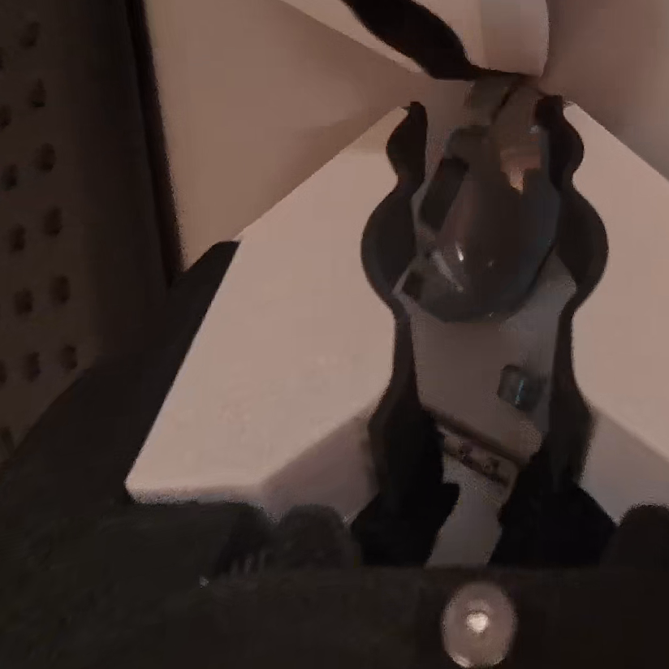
> Distance of pixel (39,255) from the lens? Reply in plain English.
I'd say 24.7 centimetres.
> Depth estimate for pixel (252,564), please. Reply in plain English.
Estimated at 7.3 centimetres.
> the depth at pixel (308,542)? Reply in plain English.
Maybe 6.6 centimetres.
> Under 3 centimetres from the camera, pixel (199,515)? (yes/no)
No.
> Tell me the distance between the camera and pixel (274,444). Reply in plain English.
Its depth is about 7.4 centimetres.
> Estimate, in the real 3D scene, the distance from pixel (274,444) to pixel (308,542). Reply in plain English.
Looks like 1.2 centimetres.
> How far from pixel (39,255) is pixel (664,284)? Reply in plain English.
Roughly 21.8 centimetres in a straight line.
> Let me know the depth of pixel (664,284). Reply in plain English.
7.9 centimetres or so.
